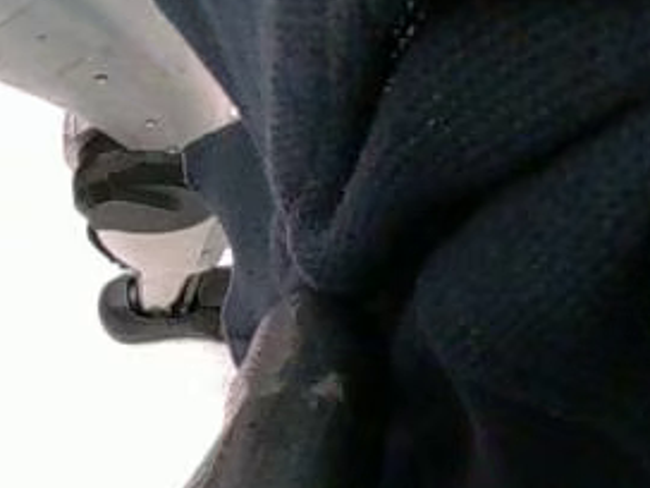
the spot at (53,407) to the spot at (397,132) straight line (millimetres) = 792
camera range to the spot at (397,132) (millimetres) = 63
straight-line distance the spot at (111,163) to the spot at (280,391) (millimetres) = 396
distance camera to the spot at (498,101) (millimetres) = 58
